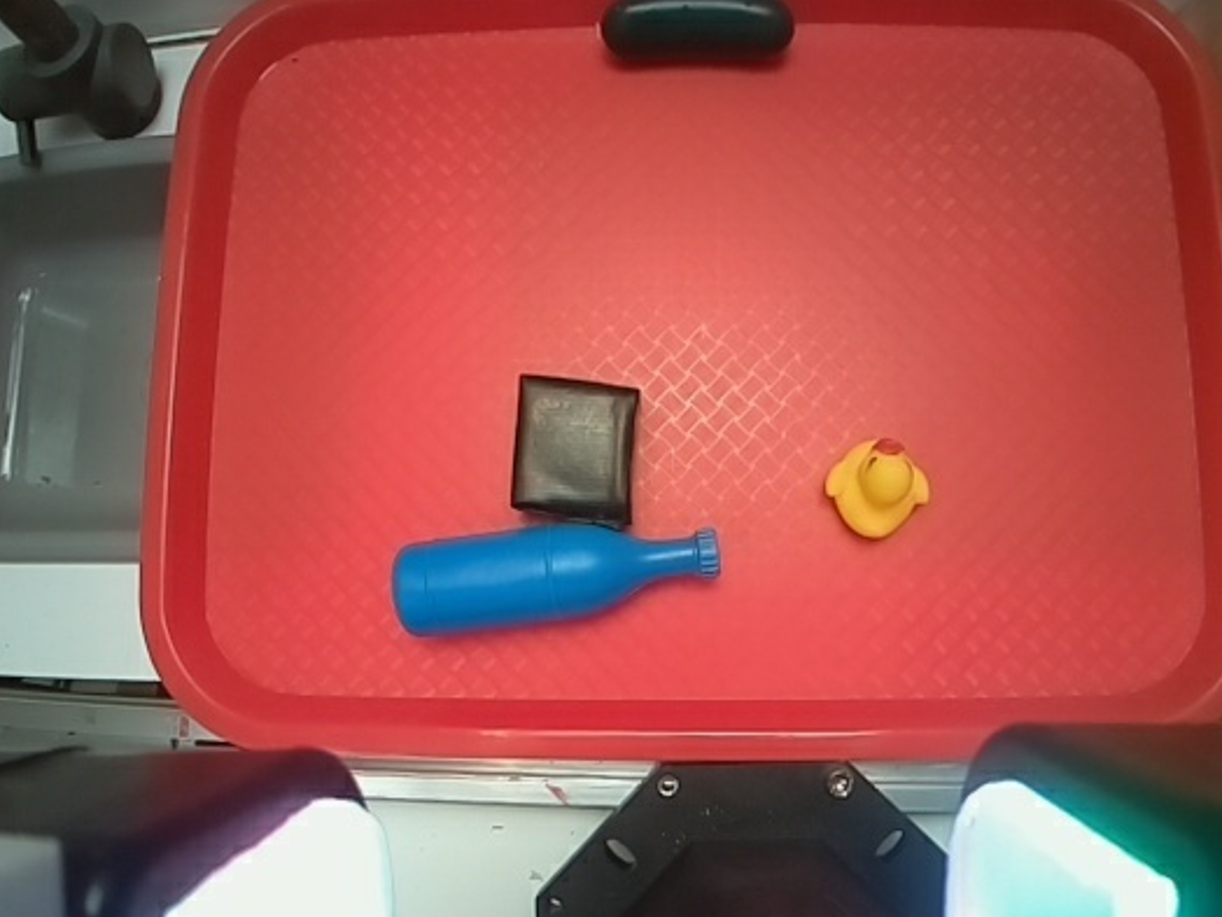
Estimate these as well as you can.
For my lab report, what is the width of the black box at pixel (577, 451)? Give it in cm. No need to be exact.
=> Approximately 4 cm.
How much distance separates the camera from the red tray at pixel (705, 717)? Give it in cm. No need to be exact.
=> The red tray at pixel (705, 717) sits about 27 cm away.
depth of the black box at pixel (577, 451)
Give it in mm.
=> It's about 273 mm away.
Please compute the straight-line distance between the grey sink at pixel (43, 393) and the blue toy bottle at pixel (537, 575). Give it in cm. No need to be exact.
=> 25 cm or so.
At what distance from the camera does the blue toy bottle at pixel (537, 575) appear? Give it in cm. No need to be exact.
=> 26 cm.
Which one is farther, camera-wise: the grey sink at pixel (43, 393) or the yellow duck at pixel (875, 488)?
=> The grey sink is more distant.
